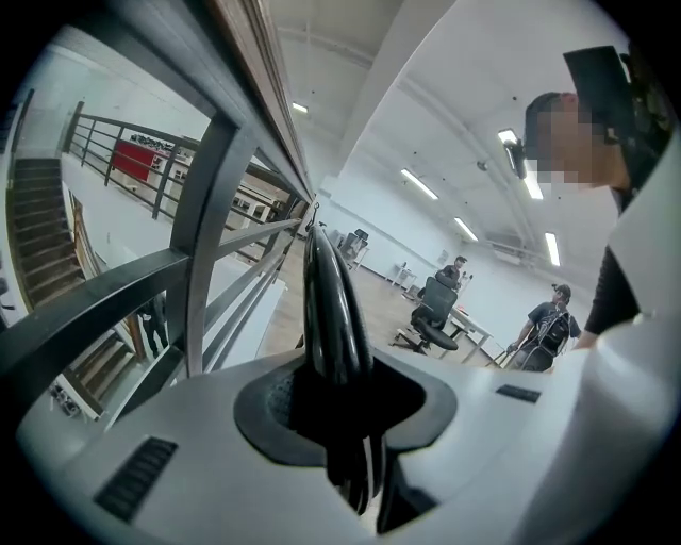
The real-world distance between the surface at (x=230, y=145) and the surface at (x=395, y=263) is approximately 6.1 m.
Of the surface at (x=398, y=203) and the surface at (x=447, y=292), the one with the larger depth is the surface at (x=398, y=203).
From the lens, the surface at (x=317, y=181) is about 4.5 m away.
Comparing the surface at (x=219, y=205) and the surface at (x=345, y=172), the smaller distance from the camera belongs to the surface at (x=219, y=205).
The surface at (x=398, y=203) and the surface at (x=219, y=205) are 5.7 m apart.
The surface at (x=395, y=263) appears at a camera distance of 5.8 m.
In the real scene, the surface at (x=345, y=172) and the surface at (x=447, y=292) are separated by 4.4 m, point to point.
